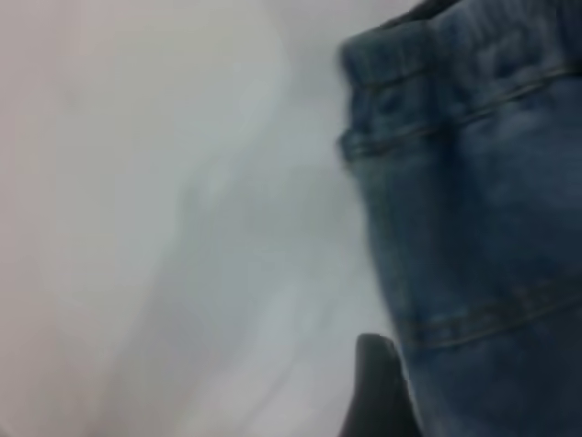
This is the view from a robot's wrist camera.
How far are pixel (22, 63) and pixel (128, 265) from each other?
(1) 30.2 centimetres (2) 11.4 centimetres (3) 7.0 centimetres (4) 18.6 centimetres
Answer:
4
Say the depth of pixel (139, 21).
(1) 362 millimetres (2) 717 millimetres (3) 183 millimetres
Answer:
1
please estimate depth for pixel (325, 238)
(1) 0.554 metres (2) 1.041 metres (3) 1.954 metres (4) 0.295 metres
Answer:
4
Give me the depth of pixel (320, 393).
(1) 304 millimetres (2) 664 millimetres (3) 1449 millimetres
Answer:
1
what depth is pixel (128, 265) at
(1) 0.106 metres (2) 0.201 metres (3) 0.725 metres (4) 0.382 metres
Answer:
4
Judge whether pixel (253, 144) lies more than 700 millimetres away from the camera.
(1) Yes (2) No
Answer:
2
